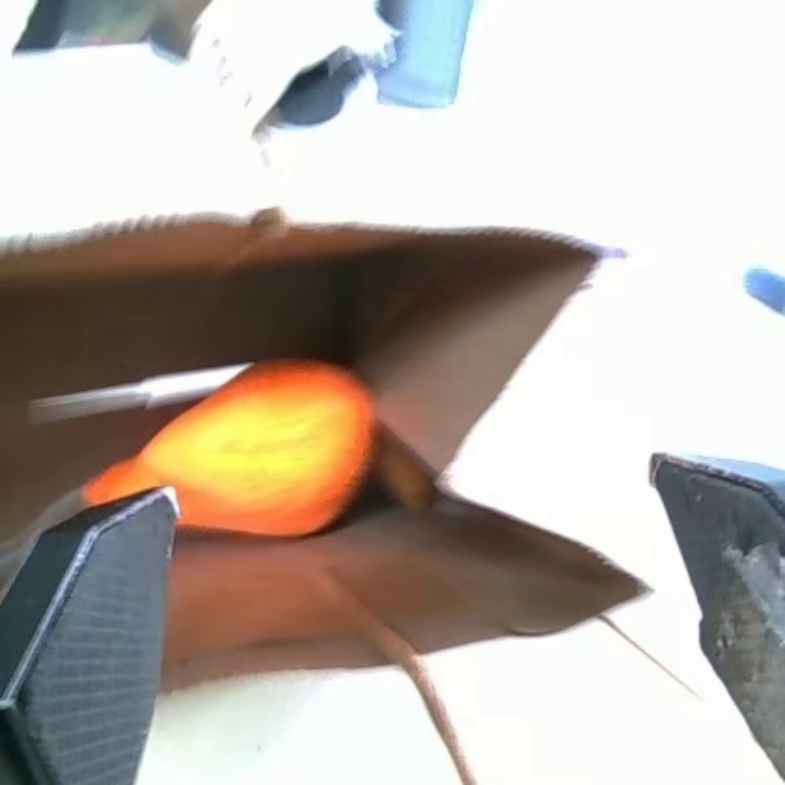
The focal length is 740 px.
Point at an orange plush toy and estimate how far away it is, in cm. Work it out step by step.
Location: (258, 450)
Edges: (227, 532), (233, 380)
Size in the image = sqrt((233 - 227)^2 + (532 - 380)^2) = 152 px
Real size ≈ 4.4 cm
Distance = focal length * real size / size in the image = 740 * 4.4 / 152 = 21.4 cm
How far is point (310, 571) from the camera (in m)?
0.196
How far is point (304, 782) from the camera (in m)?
0.194
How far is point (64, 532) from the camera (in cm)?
8.0
